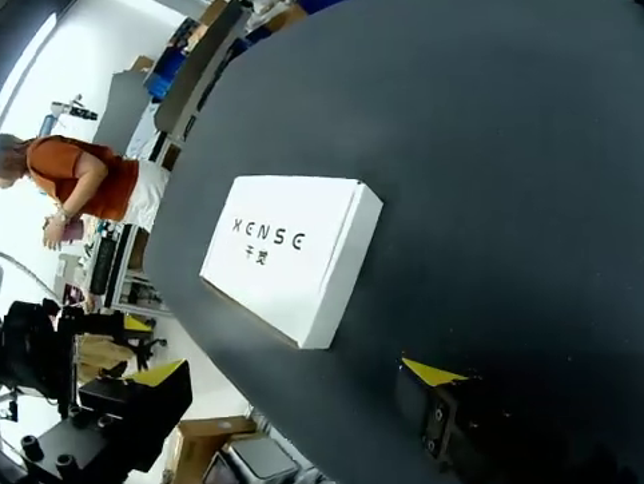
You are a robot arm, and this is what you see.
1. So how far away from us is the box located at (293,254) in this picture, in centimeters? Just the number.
23.9
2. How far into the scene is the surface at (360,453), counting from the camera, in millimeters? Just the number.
179
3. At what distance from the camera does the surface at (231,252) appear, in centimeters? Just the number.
29.8
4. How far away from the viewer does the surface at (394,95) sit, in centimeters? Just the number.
27.3
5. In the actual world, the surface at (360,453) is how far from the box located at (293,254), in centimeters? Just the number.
17.9
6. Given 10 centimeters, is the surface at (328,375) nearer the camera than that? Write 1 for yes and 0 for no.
0
